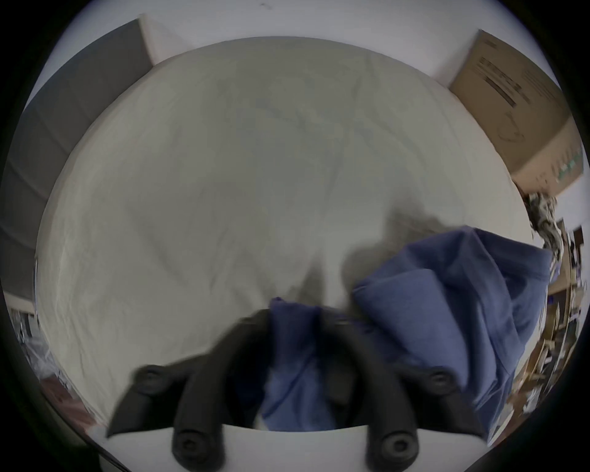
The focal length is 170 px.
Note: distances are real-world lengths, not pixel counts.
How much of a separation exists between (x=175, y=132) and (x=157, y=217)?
118 mm

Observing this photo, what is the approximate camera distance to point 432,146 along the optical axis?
177 millimetres

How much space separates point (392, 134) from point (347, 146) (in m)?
0.078

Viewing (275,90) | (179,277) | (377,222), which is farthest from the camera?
(275,90)

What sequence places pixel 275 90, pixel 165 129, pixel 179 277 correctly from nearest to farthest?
pixel 179 277, pixel 165 129, pixel 275 90

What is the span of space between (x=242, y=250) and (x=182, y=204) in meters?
0.072

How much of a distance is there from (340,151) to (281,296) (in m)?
0.140

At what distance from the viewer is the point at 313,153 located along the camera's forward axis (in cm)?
15.0

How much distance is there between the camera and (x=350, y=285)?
11.8 centimetres

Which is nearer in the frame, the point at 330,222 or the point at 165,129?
the point at 330,222

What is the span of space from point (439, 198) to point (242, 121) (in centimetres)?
23.7

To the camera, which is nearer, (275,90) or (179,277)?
(179,277)

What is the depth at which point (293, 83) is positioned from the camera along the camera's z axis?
7.71 inches

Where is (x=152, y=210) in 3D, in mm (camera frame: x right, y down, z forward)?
(-132, -24, 126)

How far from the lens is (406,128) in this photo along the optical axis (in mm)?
181

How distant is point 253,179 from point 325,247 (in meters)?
0.081

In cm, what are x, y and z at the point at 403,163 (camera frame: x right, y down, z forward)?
(11.8, -8.0, 15.7)

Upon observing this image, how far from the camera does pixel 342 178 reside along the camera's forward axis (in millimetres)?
144

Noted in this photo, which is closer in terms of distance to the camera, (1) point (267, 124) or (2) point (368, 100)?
(1) point (267, 124)

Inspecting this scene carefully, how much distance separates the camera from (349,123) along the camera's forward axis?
0.556 feet

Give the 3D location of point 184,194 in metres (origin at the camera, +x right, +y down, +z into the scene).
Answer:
(-0.098, -0.038, 0.132)

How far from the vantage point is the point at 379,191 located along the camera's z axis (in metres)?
0.143

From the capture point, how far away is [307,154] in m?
0.149
